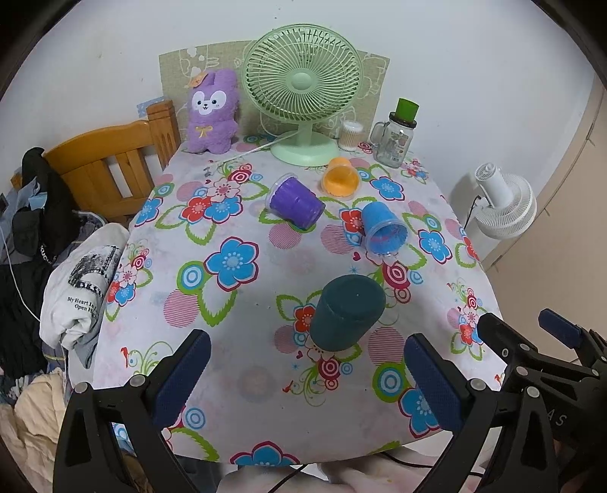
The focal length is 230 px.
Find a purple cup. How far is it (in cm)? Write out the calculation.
Position in the image: (296, 203)
Edge pixels: (282, 218), (308, 188)
Apparent size = √((308 - 282)² + (218 - 188)²) = 40 px
Actual size ≈ 6.6 cm
Depth = focal length · actual size / apparent size = 230 · 6.6 / 40 = 38.0 cm
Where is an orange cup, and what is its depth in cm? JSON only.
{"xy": [340, 178], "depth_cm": 45.0}
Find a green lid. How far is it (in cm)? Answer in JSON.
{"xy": [407, 110], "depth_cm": 43.1}
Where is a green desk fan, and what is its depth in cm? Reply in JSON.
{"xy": [302, 91], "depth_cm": 32.8}
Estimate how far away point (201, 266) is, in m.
0.34
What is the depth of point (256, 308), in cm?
31.0
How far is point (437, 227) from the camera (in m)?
0.45
